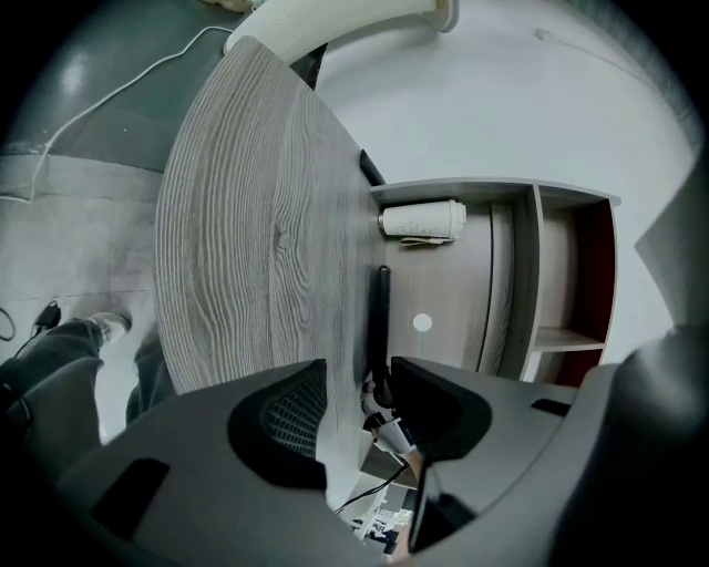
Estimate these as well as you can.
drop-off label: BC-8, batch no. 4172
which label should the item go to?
label BC-8
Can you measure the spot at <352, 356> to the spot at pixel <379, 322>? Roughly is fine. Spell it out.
eleven centimetres
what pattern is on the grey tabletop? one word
woodgrain
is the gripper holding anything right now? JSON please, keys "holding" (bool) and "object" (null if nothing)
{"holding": false, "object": null}
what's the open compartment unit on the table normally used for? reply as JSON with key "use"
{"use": "storing or displaying items"}
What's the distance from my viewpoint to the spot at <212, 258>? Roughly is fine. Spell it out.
nine centimetres
